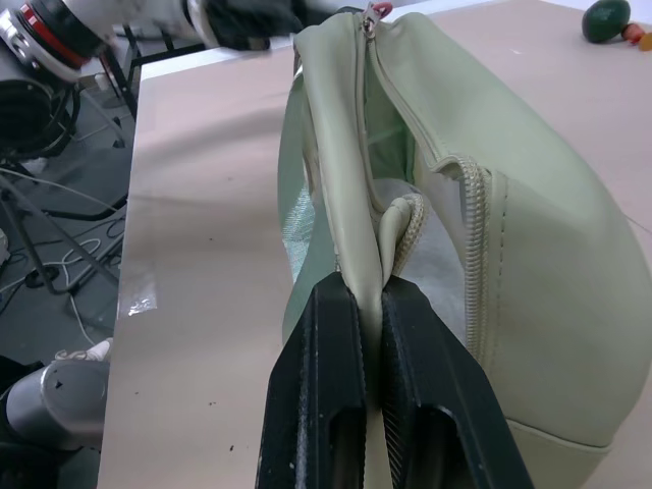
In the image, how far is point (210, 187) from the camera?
16.03 inches

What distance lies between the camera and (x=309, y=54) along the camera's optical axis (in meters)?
0.134

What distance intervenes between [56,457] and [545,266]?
1.569ft

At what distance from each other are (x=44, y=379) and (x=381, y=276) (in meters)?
0.437

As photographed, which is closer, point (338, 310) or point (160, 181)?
point (338, 310)

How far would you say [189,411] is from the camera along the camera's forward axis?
23.2 cm

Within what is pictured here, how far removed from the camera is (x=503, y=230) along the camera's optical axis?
86 mm

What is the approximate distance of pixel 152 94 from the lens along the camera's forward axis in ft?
2.093

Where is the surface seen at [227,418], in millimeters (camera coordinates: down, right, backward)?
(96, -54, -226)

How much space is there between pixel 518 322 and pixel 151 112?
604mm

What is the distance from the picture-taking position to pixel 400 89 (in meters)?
0.144

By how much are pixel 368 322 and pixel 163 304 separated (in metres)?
0.257

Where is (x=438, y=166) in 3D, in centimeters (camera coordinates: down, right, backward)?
(-1.9, 2.8, -9.7)

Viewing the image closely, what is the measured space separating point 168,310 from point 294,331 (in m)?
0.247

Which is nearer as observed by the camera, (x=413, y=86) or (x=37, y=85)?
(x=413, y=86)

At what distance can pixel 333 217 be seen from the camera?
8.9 cm

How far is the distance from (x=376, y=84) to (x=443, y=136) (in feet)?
0.133

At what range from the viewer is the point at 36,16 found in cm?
29.7

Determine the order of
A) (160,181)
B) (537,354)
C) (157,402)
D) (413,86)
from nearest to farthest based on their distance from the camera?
(537,354) < (413,86) < (157,402) < (160,181)

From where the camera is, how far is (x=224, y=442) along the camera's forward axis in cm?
21.6

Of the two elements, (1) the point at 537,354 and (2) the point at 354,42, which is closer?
(1) the point at 537,354

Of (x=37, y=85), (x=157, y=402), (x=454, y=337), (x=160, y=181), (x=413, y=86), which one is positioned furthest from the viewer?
(x=160, y=181)

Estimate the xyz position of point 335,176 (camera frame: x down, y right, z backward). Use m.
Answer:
(-0.016, 0.003, -0.094)
